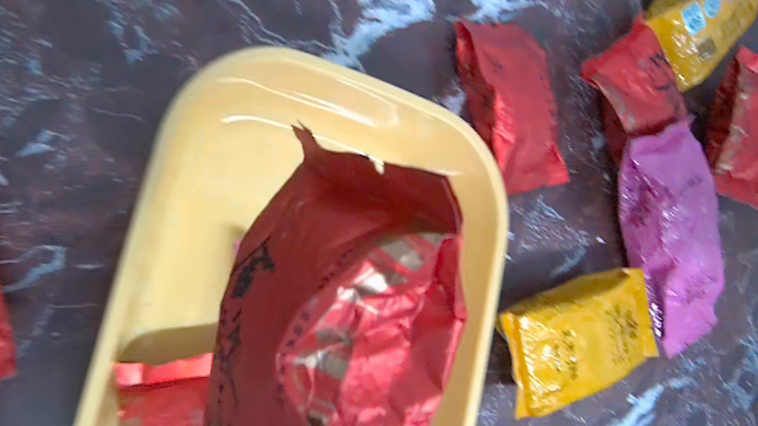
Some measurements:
With 12 o'clock as straight ahead, which is closer to the direction of the pink tea bag seen at 666,191 for a viewer in front of the camera looking back at it: 3 o'clock or 9 o'clock? 9 o'clock
When adding a border on one side to centre the pink tea bag seen at 666,191, which side is left without a border, left or right? left
